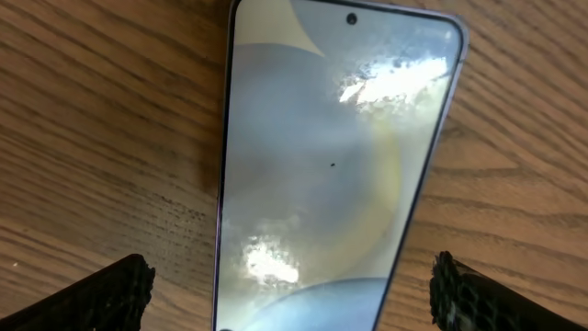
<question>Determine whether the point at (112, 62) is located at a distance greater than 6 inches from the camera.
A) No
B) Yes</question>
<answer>A)</answer>
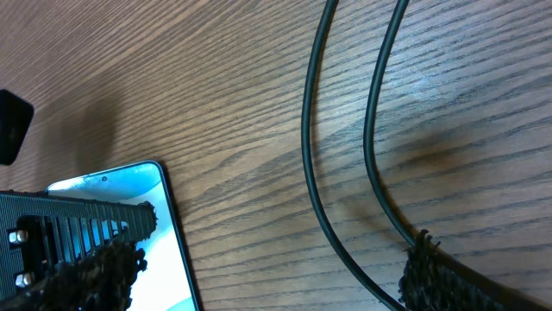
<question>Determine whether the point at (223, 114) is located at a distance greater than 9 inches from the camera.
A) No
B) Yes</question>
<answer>A)</answer>
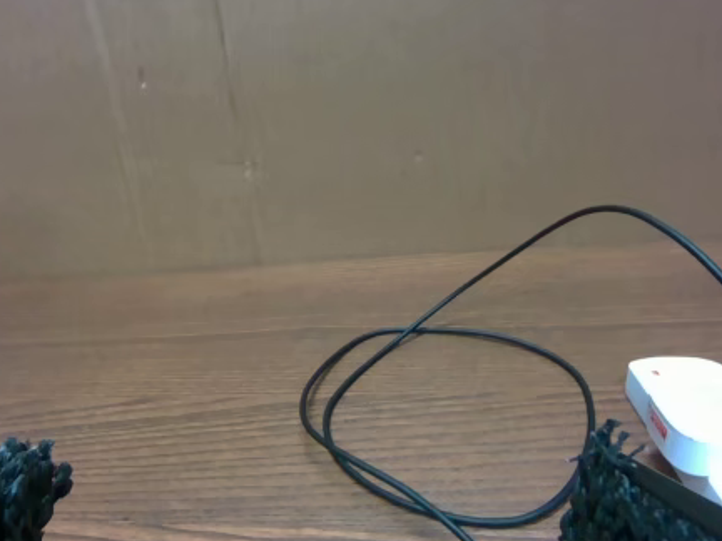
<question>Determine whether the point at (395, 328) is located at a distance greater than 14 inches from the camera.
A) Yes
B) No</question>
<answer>A)</answer>
